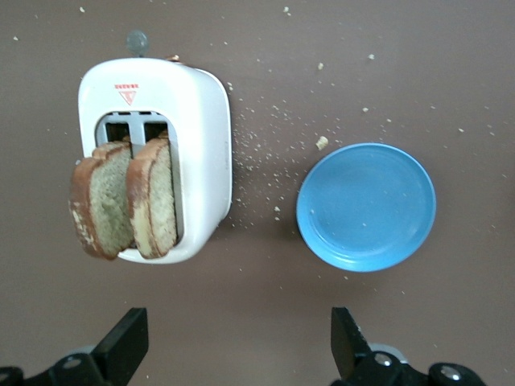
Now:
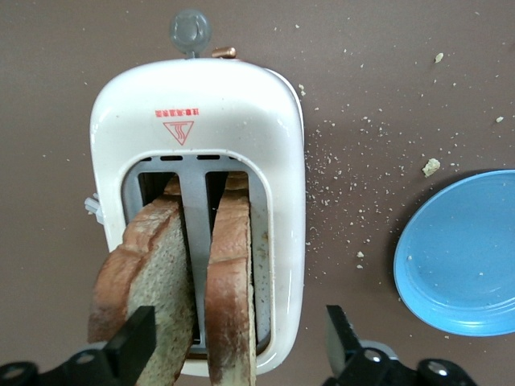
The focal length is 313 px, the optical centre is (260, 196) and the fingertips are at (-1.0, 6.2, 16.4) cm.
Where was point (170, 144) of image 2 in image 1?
[123, 104]
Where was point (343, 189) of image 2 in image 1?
[262, 158]
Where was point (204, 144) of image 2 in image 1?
[142, 104]
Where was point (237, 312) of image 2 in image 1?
[142, 178]
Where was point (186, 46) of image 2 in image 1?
[134, 50]
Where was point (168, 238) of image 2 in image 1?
[120, 159]
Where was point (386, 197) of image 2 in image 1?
[293, 165]
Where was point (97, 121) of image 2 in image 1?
[82, 92]
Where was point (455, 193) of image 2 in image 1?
[337, 159]
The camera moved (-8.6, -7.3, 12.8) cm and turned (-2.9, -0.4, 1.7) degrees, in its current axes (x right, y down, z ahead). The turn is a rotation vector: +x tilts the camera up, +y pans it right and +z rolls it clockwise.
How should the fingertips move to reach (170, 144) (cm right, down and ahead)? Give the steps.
In image 1: (123, 104)
Lens distortion: small
With the camera's turn undone = (123, 104) rotated by (2.9, 0.4, -1.7) degrees = (120, 91)
Parallax in y = 91 - 144 = -53 px
Pixels from centre = 91 - 196 = -105 px
Depth = (focal length * move down - pixels from centre * move ahead) / parallax = (313 * (-7.3) - (-105) * 12.8) / (-53) = (-2284.9 - (-1344)) / (-53) = -940.9 / (-53) = 17.8 cm
Right of the camera = (x - centre x) * depth / focal length = (170 - 260) * 17.8 / 313 = -5.1 cm
Down from the camera = (y - centre y) * depth / focal length = (144 - 196) * 17.8 / 313 = -3.0 cm
Offset = (right, down, depth) - fingertips = (-5.1, -3.0, 17.8) - (-1.0, 6.2, 16.4) = (-4.1, -9.2, 1.4) cm
Between the fingers? no
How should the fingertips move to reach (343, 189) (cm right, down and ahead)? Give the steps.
In image 1: (262, 158)
Lens distortion: small
With the camera's turn undone = (262, 158) rotated by (2.9, 0.4, -1.7) degrees = (263, 142)
Parallax in x = 263 - 343 = -80 px
Pixels from centre = 263 - 260 = 3 px
Depth = (focal length * move right - pixels from centre * move ahead) / parallax = (313 * (-8.6) - 3 * 12.8) / (-80) = (-2691.8 - 38.4) / (-80) = -2730.2 / (-80) = 34.1 cm
Right of the camera = (x - centre x) * depth / focal length = (343 - 260) * 34.1 / 313 = 9.0 cm
Down from the camera = (y - centre y) * depth / focal length = (189 - 196) * 34.1 / 313 = -0.8 cm
Offset = (right, down, depth) - fingertips = (9.0, -0.8, 34.1) - (-1.0, 6.2, 16.4) = (10.0, -7.0, 17.7) cm
Between the fingers? no
